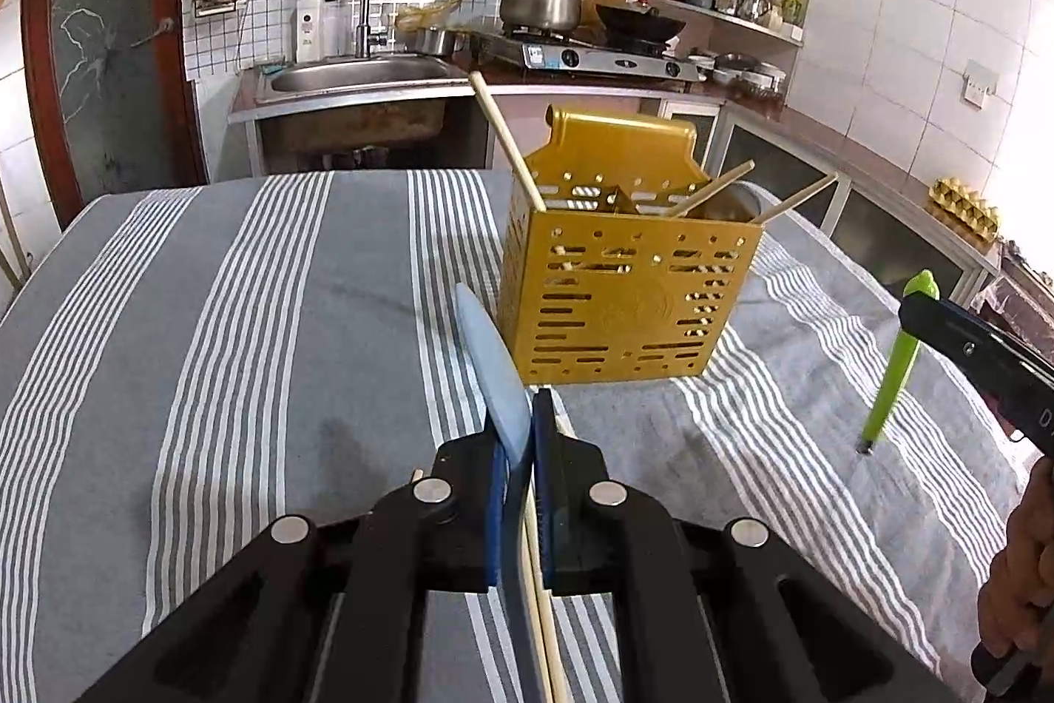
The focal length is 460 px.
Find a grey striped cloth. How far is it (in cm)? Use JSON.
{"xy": [216, 360], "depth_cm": 26.7}
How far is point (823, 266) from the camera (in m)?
0.472
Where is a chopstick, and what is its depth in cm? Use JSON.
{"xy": [796, 200], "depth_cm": 22.9}
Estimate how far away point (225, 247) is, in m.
0.364
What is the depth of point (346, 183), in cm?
48.0
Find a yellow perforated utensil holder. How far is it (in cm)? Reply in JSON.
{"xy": [602, 297], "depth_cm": 26.2}
